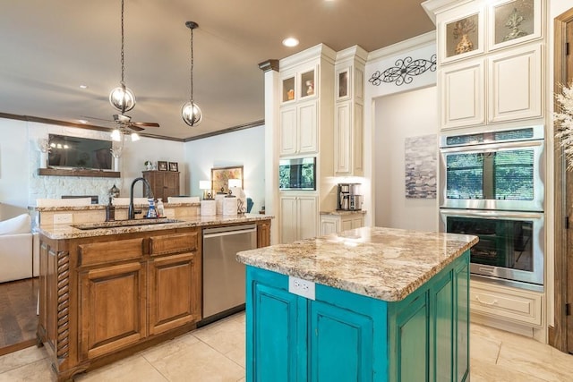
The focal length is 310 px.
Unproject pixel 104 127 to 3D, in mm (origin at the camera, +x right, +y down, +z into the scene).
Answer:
(-4901, -1710, 8367)

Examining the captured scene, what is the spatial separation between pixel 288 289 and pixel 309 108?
314cm

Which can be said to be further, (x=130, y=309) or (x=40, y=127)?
(x=40, y=127)

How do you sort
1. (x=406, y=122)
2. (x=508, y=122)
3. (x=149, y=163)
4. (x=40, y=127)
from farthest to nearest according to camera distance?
(x=149, y=163) → (x=40, y=127) → (x=406, y=122) → (x=508, y=122)

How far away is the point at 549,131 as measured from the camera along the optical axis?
7.98ft

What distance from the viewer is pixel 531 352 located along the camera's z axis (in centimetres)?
237

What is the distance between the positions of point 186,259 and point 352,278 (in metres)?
1.90

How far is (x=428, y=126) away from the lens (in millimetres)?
4723

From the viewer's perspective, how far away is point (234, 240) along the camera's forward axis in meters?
3.00

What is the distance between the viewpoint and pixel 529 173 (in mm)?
2514

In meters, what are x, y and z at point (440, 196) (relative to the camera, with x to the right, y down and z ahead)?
(1.48, 0.05, 2.97)

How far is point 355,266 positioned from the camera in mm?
1254

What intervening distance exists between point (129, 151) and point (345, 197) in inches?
281

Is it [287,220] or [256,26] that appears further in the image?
[287,220]

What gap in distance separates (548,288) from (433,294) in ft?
6.19

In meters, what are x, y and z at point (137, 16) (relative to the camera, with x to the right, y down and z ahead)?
(-1.52, -1.78, 3.17)

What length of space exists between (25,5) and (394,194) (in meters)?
5.08

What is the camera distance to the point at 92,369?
7.09 feet

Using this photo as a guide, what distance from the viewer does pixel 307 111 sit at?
13.3 feet

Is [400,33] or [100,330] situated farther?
[400,33]

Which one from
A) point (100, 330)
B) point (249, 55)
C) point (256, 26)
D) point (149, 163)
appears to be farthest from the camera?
point (149, 163)

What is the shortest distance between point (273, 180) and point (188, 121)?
1340mm

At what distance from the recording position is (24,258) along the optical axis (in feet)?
13.9
